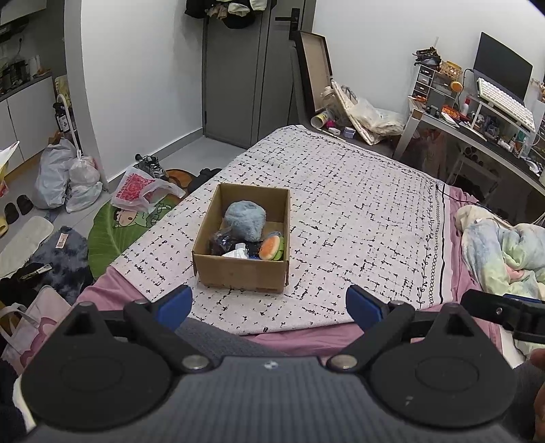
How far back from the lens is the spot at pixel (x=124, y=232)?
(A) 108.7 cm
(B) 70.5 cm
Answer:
A
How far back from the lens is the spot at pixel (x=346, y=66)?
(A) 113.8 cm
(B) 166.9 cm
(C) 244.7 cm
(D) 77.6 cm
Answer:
A
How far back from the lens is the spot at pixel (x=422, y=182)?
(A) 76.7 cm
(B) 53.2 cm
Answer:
A
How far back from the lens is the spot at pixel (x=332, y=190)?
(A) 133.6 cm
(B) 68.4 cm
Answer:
B
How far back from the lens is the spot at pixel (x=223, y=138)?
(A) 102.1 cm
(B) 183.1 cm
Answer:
B
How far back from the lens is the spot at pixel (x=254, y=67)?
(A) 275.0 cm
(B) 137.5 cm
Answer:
B
